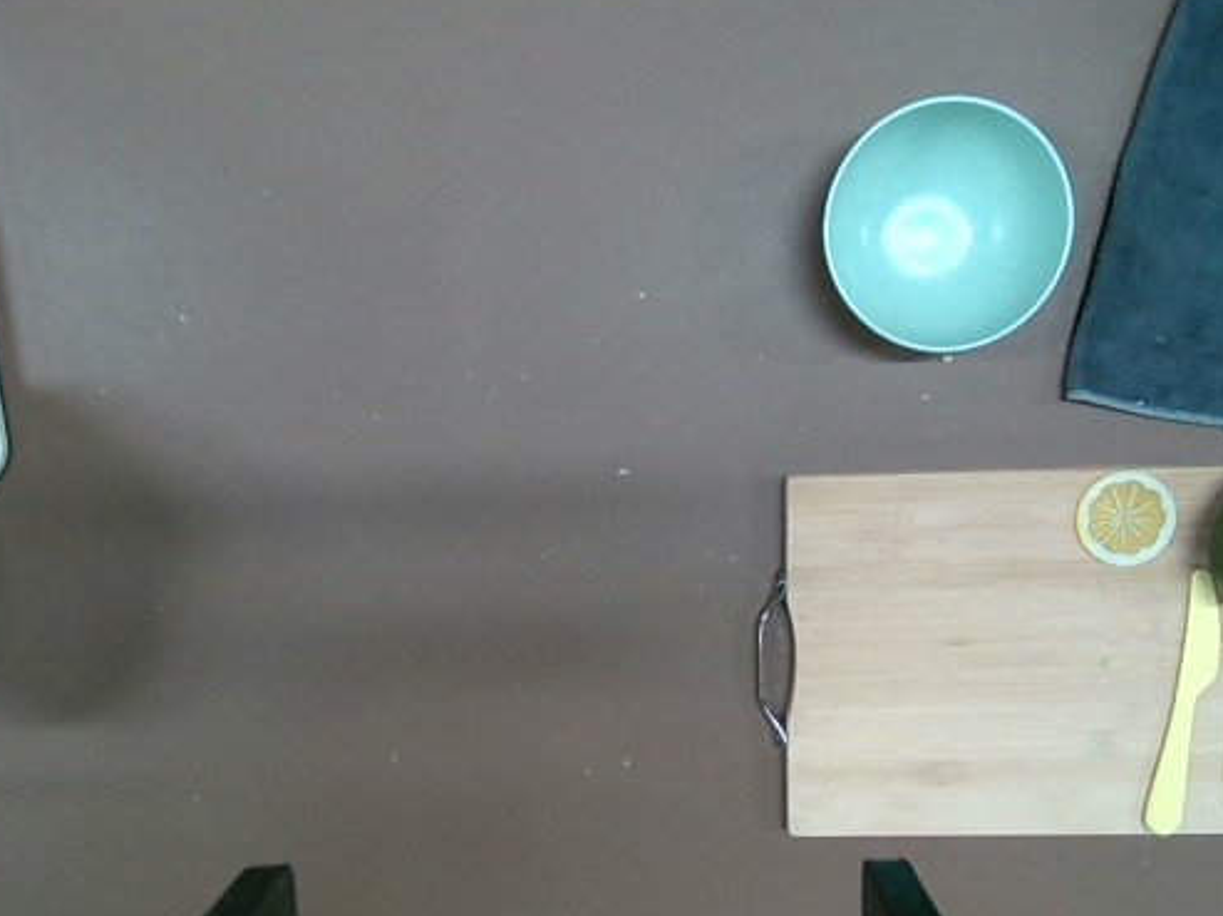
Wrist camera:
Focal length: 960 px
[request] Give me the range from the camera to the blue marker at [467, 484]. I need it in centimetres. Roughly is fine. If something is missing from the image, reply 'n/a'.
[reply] n/a
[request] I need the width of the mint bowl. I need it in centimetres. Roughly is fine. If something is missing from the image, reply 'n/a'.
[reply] 14 cm
